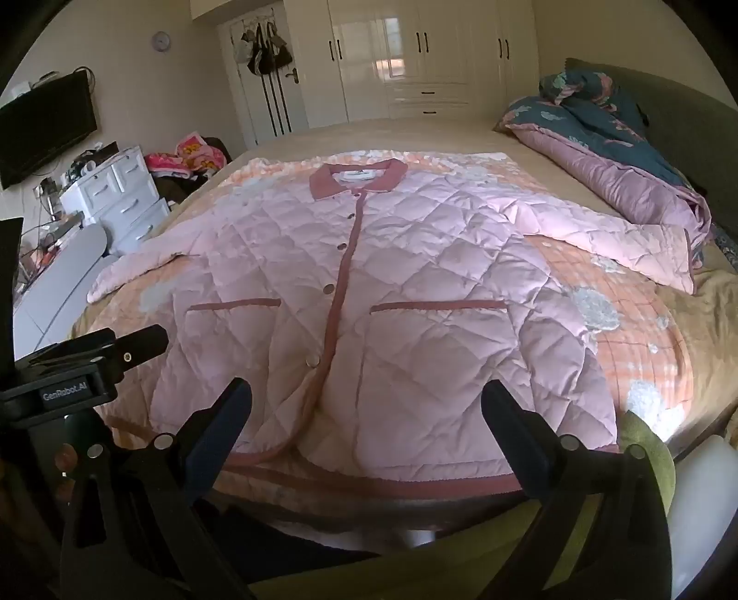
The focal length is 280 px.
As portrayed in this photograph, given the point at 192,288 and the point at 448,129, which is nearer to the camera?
the point at 192,288

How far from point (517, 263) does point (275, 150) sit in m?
1.289

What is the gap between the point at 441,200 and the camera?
1.432ft

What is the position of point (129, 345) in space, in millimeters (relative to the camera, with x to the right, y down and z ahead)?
(-117, 21, 102)

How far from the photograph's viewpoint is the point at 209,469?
0.209ft

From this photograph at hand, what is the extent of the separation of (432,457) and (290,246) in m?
0.352

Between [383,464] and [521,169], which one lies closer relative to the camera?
[383,464]

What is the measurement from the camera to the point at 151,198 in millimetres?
1275

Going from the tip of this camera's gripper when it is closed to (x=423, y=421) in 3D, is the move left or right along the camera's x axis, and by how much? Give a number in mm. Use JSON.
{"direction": "right", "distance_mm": 39}

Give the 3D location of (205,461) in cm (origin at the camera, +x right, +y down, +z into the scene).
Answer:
(-4.7, 4.6, 6.4)

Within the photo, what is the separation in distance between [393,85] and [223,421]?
114.31 inches

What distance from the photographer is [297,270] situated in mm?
357

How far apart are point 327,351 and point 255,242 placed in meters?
0.283

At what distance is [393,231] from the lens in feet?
1.321

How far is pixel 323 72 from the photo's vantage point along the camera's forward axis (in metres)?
1.995

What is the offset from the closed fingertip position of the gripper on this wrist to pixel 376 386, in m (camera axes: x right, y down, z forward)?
(0.006, 0.028, 0.087)

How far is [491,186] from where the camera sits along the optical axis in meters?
0.468

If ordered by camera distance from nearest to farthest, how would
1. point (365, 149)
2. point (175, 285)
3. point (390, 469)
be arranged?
point (390, 469) → point (175, 285) → point (365, 149)

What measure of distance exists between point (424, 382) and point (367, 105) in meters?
2.822

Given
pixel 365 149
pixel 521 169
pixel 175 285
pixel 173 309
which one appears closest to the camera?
pixel 173 309

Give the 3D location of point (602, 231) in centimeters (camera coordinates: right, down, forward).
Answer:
(39.3, -12.1, 34.1)

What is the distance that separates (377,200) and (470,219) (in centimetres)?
17.1

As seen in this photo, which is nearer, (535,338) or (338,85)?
(535,338)

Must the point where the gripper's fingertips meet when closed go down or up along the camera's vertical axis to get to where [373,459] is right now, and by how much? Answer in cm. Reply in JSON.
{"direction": "down", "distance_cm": 7.2}

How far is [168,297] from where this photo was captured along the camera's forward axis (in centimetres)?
35.4

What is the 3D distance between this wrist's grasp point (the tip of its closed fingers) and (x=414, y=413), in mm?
83

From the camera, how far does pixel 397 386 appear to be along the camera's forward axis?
0.213m
